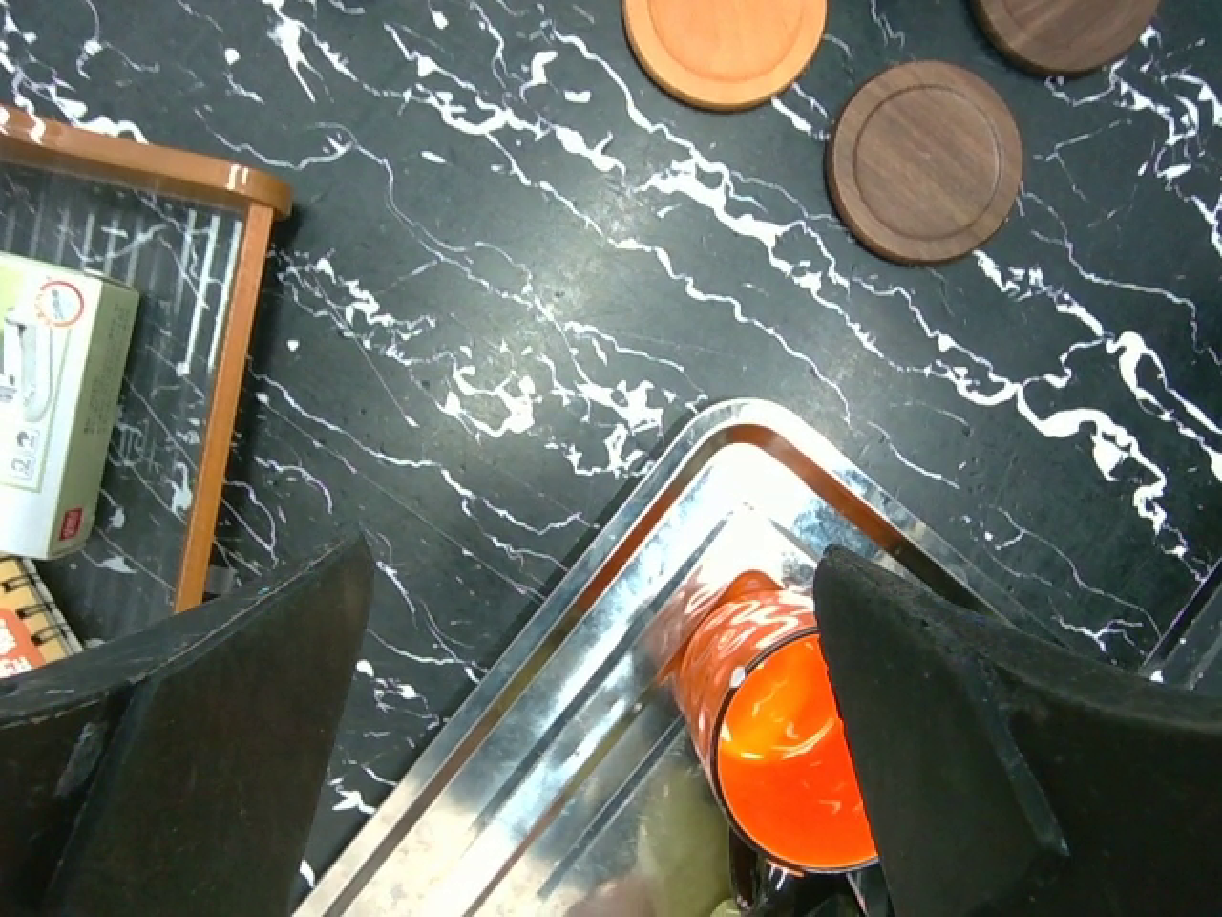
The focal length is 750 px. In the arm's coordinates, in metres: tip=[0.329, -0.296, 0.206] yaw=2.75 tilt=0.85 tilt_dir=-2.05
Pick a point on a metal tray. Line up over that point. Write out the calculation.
Metal tray: at (558, 791)
Where the gripper would land: (557, 493)
Gap right in the picture: about 0.000 m
Gap up in the picture: about -0.137 m
Picture right, in the arm's axes = (cos(yaw), sin(yaw)) = (cos(2.75), sin(2.75)) = (-0.924, 0.382)
Picture up, in the arm's axes = (-sin(yaw), cos(yaw)) = (-0.382, -0.924)
Move = gap right * picture right + gap up * picture up = 0.000 * (-0.924, 0.382) + (-0.137) * (-0.382, -0.924) = (0.052, 0.127) m
Goal = tip + move = (0.329, -0.296) + (0.052, 0.127) = (0.381, -0.169) m
Distance to move = sqrt(0.052^2 + 0.127^2) = 0.137 m
Lined up to begin with (within 0.02 m)? 0.137 >= 0.02, so no
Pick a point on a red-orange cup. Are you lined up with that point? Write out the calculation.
Red-orange cup: at (799, 810)
Where the gripper would land: (557, 493)
Gap right in the picture: about 0.088 m
Gap up in the picture: about -0.114 m
Picture right, in the arm's axes = (cos(yaw), sin(yaw)) = (cos(2.75), sin(2.75)) = (-0.924, 0.382)
Picture up, in the arm's axes = (-sin(yaw), cos(yaw)) = (-0.382, -0.924)
Move = gap right * picture right + gap up * picture up = 0.088 * (-0.924, 0.382) + (-0.114) * (-0.382, -0.924) = (-0.038, 0.139) m
Goal = tip + move = (0.329, -0.296) + (-0.038, 0.139) = (0.291, -0.157) m
Distance to move = sqrt((-0.038)^2 + 0.139^2) = 0.144 m
Lined up (within 0.02 m)? 0.144 >= 0.02, so no
